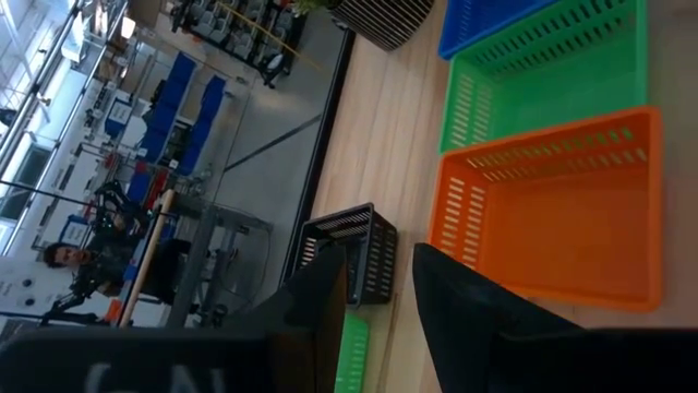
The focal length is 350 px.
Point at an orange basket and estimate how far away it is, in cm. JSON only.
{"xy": [546, 214], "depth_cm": 28.5}
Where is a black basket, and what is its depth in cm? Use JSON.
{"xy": [354, 228], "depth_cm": 45.5}
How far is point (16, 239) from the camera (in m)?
3.193
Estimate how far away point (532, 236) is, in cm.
28.8
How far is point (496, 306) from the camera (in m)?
0.066
